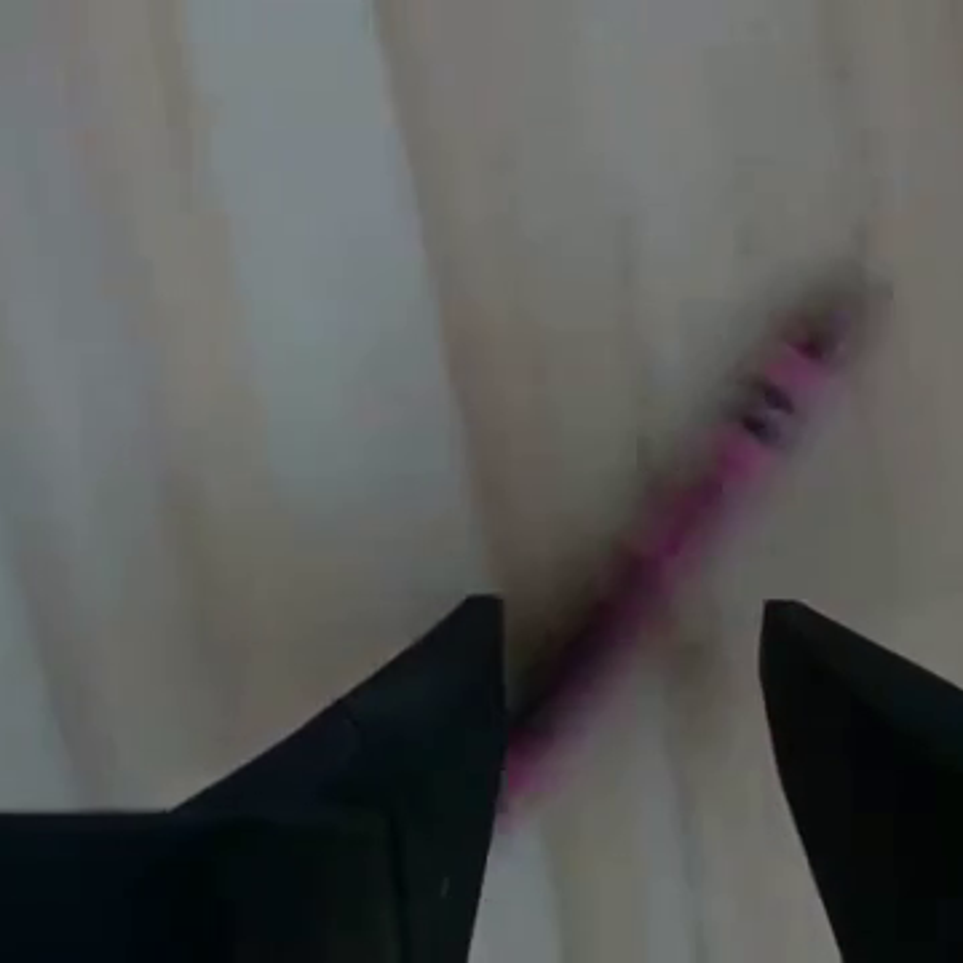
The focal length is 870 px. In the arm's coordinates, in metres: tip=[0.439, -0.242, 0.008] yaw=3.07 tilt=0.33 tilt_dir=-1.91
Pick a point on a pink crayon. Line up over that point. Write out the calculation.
Pink crayon: pixel (691, 530)
Where the gripper would land: (637, 626)
Gap right in the image ≈ 0.006 m
Gap up in the image ≈ 0.012 m
Image right, in the arm's axes = (cos(yaw), sin(yaw)) = (cos(3.07), sin(3.07)) = (-0.997, 0.072)
Image up, in the arm's axes = (-sin(yaw), cos(yaw)) = (-0.072, -0.997)
Move = gap right × image right + gap up × image up = 0.006 × (-0.997, 0.072) + 0.012 × (-0.072, -0.997) = (-0.007, -0.012) m
Target = tip + move = (0.439, -0.242) + (-0.007, -0.012) = (0.432, -0.254) m
Length of the move = √((-0.007)² + (-0.012)²) = 0.014 m
Lined up to begin with (within 0.02 m)? 0.014 < 0.02, so yes
